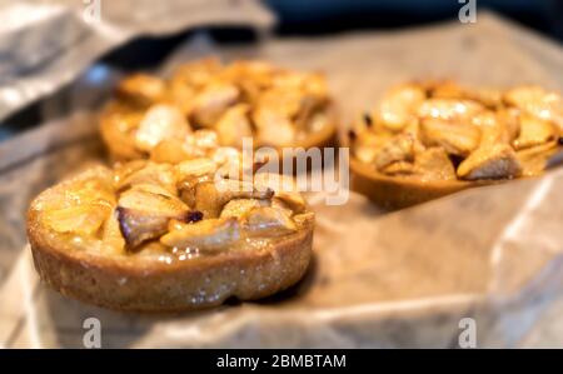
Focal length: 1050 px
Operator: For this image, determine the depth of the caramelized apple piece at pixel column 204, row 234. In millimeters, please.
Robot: 361
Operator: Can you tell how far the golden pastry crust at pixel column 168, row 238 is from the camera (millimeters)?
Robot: 360
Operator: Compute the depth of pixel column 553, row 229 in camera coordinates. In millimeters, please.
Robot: 379
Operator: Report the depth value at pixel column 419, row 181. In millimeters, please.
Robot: 418
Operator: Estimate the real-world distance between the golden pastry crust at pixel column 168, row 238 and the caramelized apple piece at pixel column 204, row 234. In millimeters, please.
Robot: 13
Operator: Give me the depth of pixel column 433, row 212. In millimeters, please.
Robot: 398
